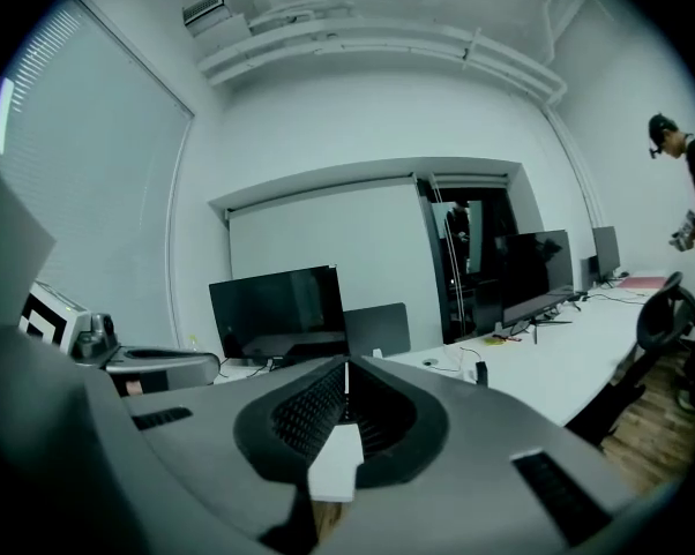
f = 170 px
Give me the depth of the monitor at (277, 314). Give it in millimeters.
I'd estimate 686 millimeters.
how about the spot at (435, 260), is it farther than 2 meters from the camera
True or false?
False.
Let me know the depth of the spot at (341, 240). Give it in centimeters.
The depth is 101.0 centimeters.
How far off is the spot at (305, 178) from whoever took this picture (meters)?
I'd estimate 0.951 meters.
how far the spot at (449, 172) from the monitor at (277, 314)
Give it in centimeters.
The distance is about 131.6 centimeters.
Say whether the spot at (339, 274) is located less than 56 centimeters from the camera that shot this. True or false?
False.
